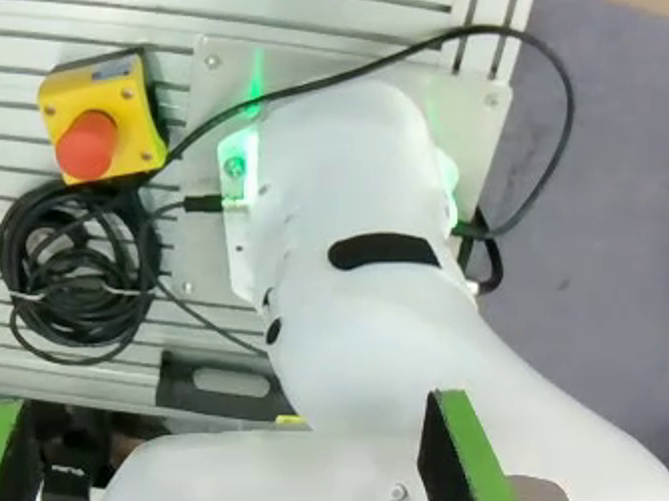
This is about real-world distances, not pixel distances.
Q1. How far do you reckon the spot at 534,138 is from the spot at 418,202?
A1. 108.4 cm

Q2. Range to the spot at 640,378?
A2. 191.8 cm

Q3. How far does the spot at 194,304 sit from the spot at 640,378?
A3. 165.4 cm

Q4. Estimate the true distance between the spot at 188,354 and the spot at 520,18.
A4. 41.9 cm

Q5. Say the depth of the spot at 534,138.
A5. 143.2 cm

